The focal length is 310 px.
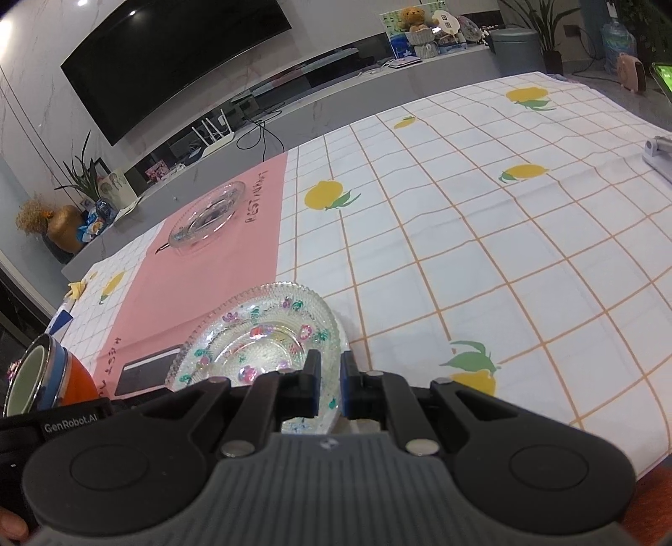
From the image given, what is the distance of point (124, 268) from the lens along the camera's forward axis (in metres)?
0.521

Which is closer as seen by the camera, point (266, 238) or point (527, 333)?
point (527, 333)

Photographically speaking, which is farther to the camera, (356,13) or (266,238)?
(356,13)

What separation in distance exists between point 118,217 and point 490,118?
77.14 inches

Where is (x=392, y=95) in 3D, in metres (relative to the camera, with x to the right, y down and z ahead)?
(0.287, -0.891, 1.285)

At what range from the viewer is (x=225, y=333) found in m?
0.225

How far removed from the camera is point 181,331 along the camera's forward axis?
0.294 metres

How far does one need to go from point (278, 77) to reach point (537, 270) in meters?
1.705

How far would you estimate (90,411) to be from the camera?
0.391 ft

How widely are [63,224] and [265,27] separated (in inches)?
70.83

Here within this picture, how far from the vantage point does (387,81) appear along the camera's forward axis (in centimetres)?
123.4

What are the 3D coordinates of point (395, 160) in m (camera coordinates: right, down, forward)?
(0.075, -0.145, 0.345)

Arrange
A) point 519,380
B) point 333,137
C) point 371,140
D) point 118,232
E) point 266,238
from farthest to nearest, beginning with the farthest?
point 118,232 → point 333,137 → point 371,140 → point 266,238 → point 519,380

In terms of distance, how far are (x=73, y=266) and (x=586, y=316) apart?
2.642 metres

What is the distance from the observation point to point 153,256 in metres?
0.480

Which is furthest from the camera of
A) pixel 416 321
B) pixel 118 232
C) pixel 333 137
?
pixel 118 232

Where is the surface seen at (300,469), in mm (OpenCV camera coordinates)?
(-6, 34, 50)

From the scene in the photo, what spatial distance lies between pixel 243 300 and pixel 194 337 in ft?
0.174

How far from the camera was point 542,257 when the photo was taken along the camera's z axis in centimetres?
17.8

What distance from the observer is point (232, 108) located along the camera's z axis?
1466 mm

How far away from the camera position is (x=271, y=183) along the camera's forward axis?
0.448 meters

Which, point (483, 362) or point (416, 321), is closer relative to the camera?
point (483, 362)

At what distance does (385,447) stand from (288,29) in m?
1.672
